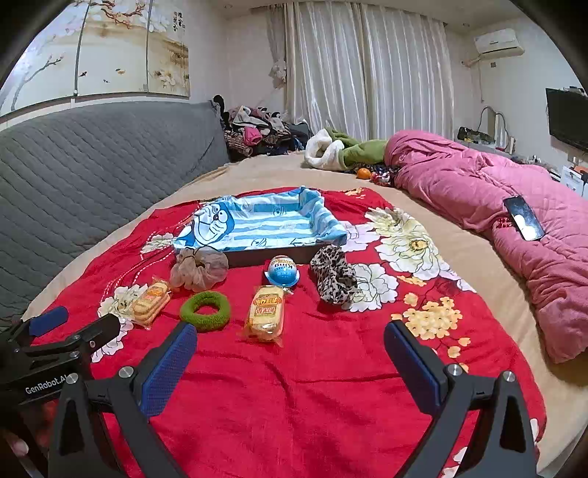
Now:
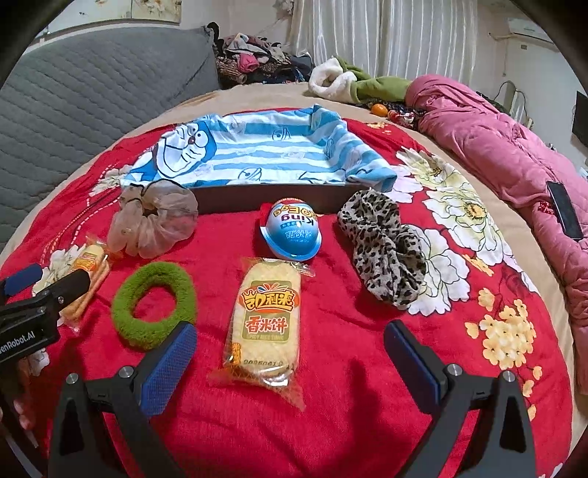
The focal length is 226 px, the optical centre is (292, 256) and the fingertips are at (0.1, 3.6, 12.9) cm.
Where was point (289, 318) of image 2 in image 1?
[276, 307]
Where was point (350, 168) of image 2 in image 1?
[322, 233]
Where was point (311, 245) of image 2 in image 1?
[292, 279]
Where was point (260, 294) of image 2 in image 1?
[262, 299]
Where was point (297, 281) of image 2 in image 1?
[281, 293]
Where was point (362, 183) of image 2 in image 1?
[325, 242]
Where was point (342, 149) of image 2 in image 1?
[318, 220]
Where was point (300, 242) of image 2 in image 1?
[285, 277]
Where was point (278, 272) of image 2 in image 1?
[272, 290]
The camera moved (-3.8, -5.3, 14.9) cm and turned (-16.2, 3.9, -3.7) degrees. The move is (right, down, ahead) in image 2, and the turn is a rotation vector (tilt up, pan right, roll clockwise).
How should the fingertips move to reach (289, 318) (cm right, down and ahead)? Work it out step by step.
In image 1: (276, 307)
Lens distortion: small
With the camera's turn undone = (276, 307) rotated by (16.2, -3.9, 3.7) degrees = (260, 241)
Disparity in y = 241 - 318 = -77 px
Pixels from centre = 241 - 256 = -15 px
Depth = (focal length * move down - pixels from centre * move ahead) / disparity = (226 * (-5.3) - (-15) * 14.9) / (-77) = (-1197.8 - (-223.5)) / (-77) = -974.3 / (-77) = 12.7 cm
Right of the camera = (x - centre x) * depth / focal length = (289 - 292) * 12.7 / 226 = -0.2 cm
Down from the camera = (y - centre y) * depth / focal length = (318 - 256) * 12.7 / 226 = 3.5 cm
From the fingertips = (right, down, depth) - fingertips = (-0.2, 3.5, 12.7) - (0.1, 3.6, 12.9) = (-0.3, -0.1, -0.2) cm
Between the fingers? yes
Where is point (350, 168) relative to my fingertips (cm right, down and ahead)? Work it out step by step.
In image 1: (322, 233)
Lens distortion: too large to triangulate
Estimated depth: about 26.5 cm
Right of the camera: about 7.4 cm
Down from the camera: about -11.2 cm
From the fingertips = (right, down, depth) - fingertips = (7.4, -11.2, 26.5) - (0.1, 3.6, 12.9) = (7.3, -14.8, 13.6) cm
Between the fingers? no
